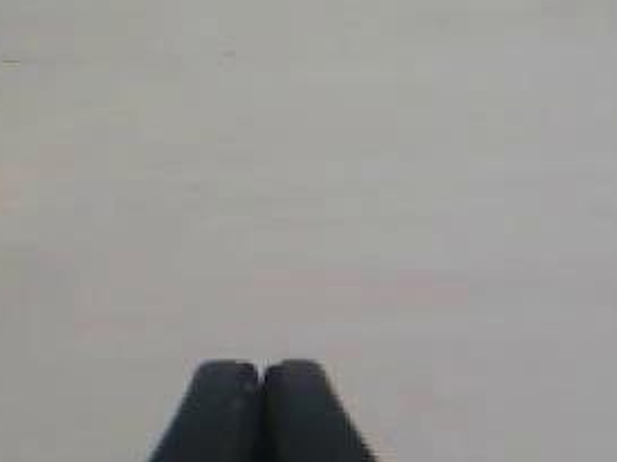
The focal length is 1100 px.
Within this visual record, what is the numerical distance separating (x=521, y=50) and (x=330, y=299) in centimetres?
22.9

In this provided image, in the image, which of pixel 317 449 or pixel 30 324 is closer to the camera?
pixel 317 449

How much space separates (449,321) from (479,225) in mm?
62

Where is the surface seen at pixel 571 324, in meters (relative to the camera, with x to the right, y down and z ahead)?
(0.095, 0.033, 0.411)

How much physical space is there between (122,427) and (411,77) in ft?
0.87

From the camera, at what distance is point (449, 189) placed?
1.559 ft

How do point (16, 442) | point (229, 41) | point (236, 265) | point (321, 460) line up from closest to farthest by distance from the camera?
1. point (321, 460)
2. point (16, 442)
3. point (236, 265)
4. point (229, 41)

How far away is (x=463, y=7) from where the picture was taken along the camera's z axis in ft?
2.03

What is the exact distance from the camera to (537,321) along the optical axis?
1.349ft

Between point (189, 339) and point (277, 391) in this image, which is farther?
point (189, 339)

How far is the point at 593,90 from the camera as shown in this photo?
54.9 centimetres

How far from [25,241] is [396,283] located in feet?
0.48

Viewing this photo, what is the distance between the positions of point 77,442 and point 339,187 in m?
0.17

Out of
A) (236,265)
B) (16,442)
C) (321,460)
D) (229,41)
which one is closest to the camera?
(321,460)

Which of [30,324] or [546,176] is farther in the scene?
[546,176]

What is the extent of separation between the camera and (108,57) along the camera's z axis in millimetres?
558

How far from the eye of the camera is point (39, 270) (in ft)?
1.38

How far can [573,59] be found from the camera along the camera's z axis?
576 millimetres

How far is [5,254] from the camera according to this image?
427mm

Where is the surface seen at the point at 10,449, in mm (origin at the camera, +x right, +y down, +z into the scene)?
(-94, 68, 351)

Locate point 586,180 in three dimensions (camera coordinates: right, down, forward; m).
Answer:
(0.120, -0.022, 0.486)

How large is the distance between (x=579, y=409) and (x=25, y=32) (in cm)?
35.0

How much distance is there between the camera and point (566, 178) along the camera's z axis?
1.597 feet
